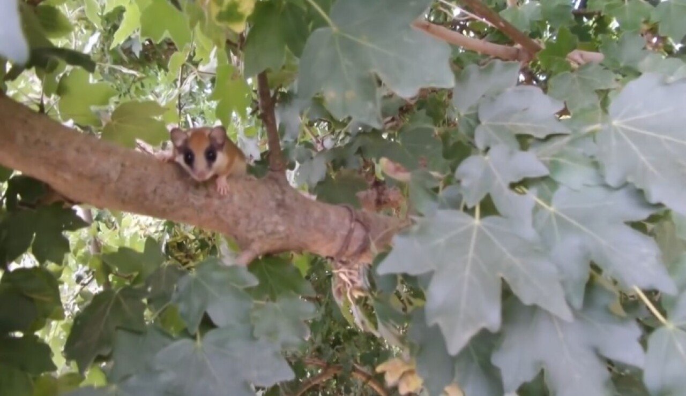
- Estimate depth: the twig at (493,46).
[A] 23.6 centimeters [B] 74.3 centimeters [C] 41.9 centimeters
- [B]
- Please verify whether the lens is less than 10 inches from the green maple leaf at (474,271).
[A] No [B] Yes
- [A]
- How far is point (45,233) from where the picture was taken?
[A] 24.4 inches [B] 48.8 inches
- [A]
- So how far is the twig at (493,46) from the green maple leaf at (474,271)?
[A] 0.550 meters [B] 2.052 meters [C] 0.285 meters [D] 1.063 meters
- [C]
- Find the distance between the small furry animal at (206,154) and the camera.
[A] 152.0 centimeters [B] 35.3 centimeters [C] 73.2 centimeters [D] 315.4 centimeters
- [C]
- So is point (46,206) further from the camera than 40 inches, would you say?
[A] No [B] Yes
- [A]
